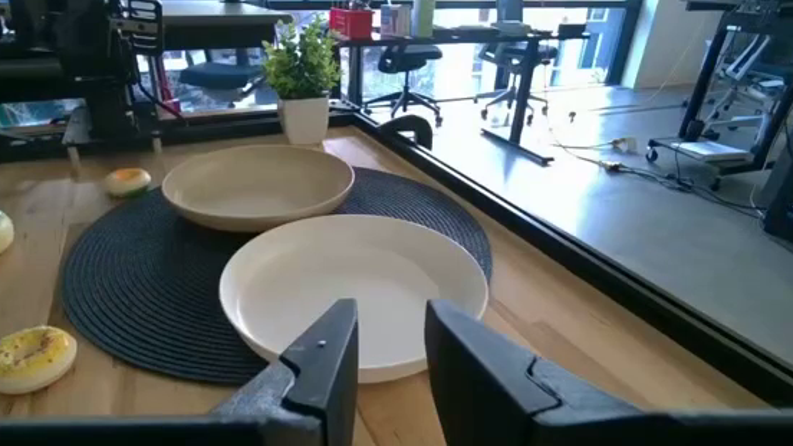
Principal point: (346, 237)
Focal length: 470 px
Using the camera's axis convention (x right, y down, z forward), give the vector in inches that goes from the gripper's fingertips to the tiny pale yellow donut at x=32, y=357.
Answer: [-8.1, 2.1, 6.7]
